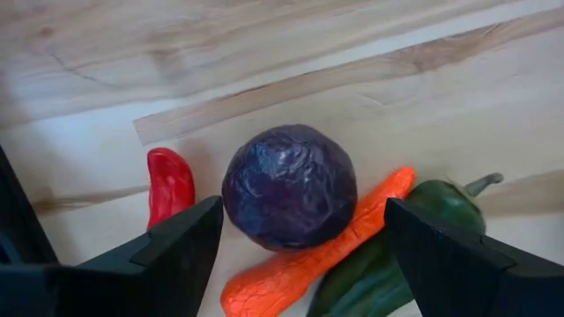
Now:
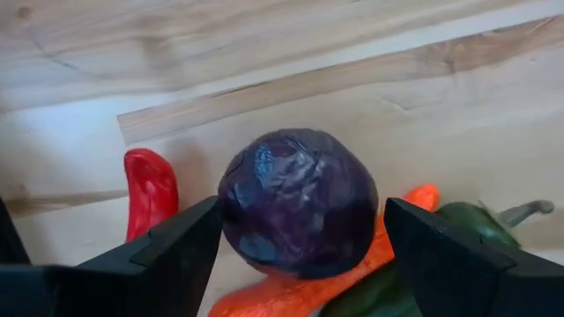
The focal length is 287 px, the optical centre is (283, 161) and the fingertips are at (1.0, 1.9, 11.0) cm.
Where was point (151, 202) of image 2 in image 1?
[172, 193]
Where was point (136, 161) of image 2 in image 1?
[157, 158]
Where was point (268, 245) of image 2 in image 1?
[272, 227]
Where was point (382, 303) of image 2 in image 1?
[372, 268]
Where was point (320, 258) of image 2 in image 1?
[317, 234]
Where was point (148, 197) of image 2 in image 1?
[169, 189]
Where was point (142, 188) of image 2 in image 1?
[164, 182]
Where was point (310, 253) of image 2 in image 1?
[309, 230]
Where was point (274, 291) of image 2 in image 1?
[280, 265]
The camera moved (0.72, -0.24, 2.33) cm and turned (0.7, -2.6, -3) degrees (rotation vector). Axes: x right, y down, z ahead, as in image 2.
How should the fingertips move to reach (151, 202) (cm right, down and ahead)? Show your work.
In image 1: (172, 193)
Lens distortion: small
Corrected for the turn = (172, 193) rotated by (-0.7, 2.6, 3) degrees = (185, 191)
Disparity in x = 185 - 151 = 34 px
Pixels from centre = 185 - 283 = -98 px
Depth = (focal length * move right - pixels from centre * move ahead) / disparity = (287 * 0.72 - (-98) * 2.33) / 34 = (206.64 - (-228.34)) / 34 = 434.98 / 34 = 12.8 cm
Right of the camera = (x - centre x) * depth / focal length = (151 - 283) * 12.8 / 287 = -5.9 cm
Down from the camera = (y - centre y) * depth / focal length = (202 - 161) * 12.8 / 287 = 1.8 cm
From the fingertips = (right, down, depth) - fingertips = (-5.9, 1.8, 12.8) - (1.0, 1.9, 11.0) = (-6.9, -0.1, 1.8) cm
Would closing now pinch that exact spot? no
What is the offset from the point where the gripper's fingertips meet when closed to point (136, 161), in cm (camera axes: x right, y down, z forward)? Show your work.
In image 1: (157, 158)
Lens distortion: small
Corrected for the turn = (157, 158) rotated by (-0.7, 2.6, 3) degrees = (172, 155)
Disparity in x = 172 - 136 = 36 px
Pixels from centre = 172 - 283 = -111 px
Depth = (focal length * move right - pixels from centre * move ahead) / disparity = (287 * 0.72 - (-111) * 2.33) / 36 = (206.64 - (-258.63)) / 36 = 465.27 / 36 = 12.9 cm
Right of the camera = (x - centre x) * depth / focal length = (136 - 283) * 12.9 / 287 = -6.6 cm
Down from the camera = (y - centre y) * depth / focal length = (161 - 161) * 12.9 / 287 = 0.0 cm
From the fingertips = (right, down, depth) - fingertips = (-6.6, 0.0, 12.9) - (1.0, 1.9, 11.0) = (-7.6, -1.9, 1.9) cm
Would closing now pinch that exact spot? no
